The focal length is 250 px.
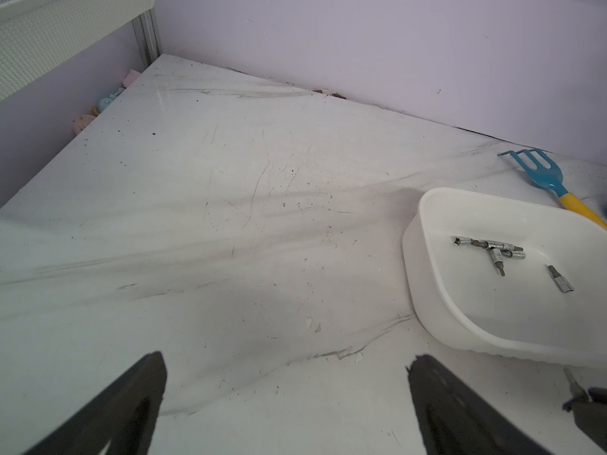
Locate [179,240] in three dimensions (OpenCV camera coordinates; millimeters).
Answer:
(-139, 14, 279)

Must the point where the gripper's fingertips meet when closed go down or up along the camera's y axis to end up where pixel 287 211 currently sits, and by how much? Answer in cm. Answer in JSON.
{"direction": "up", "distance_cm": 6.9}

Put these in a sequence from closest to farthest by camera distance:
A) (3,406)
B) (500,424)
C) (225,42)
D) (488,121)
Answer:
1. (500,424)
2. (3,406)
3. (225,42)
4. (488,121)

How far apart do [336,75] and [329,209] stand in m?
0.285

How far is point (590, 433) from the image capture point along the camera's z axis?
15.9 cm

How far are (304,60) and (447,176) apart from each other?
317 mm

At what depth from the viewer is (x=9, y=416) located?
17.8cm

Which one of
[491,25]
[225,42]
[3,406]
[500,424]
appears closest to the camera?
[500,424]

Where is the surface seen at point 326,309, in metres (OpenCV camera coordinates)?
(0.023, 0.080, 0.269)

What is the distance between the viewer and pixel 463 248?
0.345 metres

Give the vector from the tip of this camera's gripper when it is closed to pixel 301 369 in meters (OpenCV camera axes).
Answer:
(0.002, 0.071, 0.138)

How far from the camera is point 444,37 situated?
0.414 metres

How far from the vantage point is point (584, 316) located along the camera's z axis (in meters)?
0.322

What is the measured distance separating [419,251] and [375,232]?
0.250 feet

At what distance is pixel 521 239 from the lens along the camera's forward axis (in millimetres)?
359

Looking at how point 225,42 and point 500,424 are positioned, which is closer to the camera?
point 500,424

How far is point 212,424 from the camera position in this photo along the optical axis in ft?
0.655

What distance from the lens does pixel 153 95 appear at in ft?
1.341

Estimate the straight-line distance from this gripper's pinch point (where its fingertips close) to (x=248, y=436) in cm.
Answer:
15.3

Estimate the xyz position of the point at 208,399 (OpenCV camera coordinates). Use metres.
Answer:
(-0.079, 0.132, 0.208)

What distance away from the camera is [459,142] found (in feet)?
1.615

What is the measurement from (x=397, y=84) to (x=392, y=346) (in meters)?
0.426

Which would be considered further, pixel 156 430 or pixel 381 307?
pixel 381 307

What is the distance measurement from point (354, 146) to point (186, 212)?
0.282 meters

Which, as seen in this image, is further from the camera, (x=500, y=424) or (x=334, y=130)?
(x=334, y=130)

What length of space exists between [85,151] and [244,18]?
32.8 cm

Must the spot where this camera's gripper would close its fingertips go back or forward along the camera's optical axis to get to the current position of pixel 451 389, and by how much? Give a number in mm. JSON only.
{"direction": "back", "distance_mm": 17}
